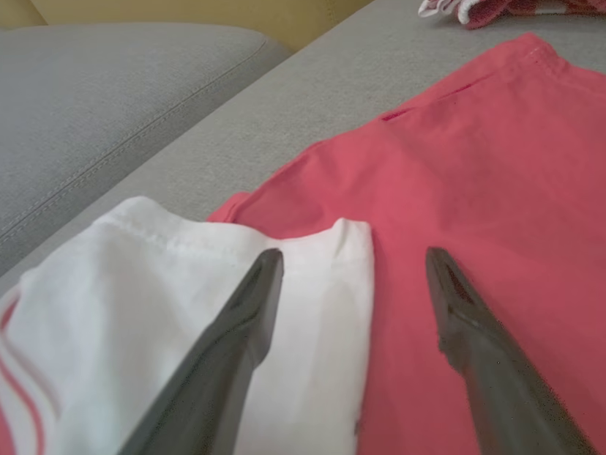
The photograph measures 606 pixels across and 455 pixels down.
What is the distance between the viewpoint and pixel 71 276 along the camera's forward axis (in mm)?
122

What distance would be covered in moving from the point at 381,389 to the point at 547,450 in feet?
0.161

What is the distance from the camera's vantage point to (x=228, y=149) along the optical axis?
221 mm

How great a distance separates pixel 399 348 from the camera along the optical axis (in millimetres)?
98

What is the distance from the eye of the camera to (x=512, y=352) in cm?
6.4

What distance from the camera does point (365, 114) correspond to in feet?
0.650

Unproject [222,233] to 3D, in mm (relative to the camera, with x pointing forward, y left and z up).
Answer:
(135, 29, -2)

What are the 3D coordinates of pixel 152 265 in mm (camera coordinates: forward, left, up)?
(130, 51, -13)

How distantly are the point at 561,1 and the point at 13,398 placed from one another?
32.1cm

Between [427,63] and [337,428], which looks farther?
[427,63]

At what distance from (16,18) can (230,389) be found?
1.627m

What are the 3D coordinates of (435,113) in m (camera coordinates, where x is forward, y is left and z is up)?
(0.159, -0.061, 0.053)

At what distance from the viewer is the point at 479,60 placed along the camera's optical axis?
17.6 centimetres

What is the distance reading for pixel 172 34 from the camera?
536 mm

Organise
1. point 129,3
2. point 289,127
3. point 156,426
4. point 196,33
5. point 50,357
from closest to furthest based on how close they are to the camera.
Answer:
1. point 156,426
2. point 50,357
3. point 289,127
4. point 196,33
5. point 129,3

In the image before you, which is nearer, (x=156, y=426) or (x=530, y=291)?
(x=156, y=426)

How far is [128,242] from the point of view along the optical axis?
0.134 m

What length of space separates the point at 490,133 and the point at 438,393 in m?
0.110

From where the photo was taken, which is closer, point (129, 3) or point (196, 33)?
point (196, 33)

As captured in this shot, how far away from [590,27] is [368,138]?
0.189 m

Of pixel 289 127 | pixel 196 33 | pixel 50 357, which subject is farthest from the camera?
pixel 196 33

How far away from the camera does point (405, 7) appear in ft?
1.048

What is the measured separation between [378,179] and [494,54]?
0.108 m
